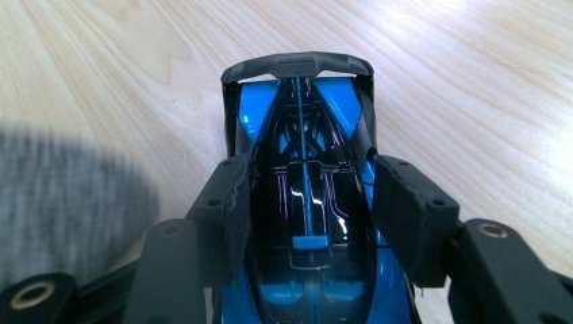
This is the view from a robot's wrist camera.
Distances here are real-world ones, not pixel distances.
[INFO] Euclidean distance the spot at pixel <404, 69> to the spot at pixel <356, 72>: 7.6 centimetres
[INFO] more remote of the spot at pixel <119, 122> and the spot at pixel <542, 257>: the spot at pixel <119, 122>
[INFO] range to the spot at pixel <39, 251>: 12.7 centimetres
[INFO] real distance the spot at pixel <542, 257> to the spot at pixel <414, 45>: 13.5 centimetres
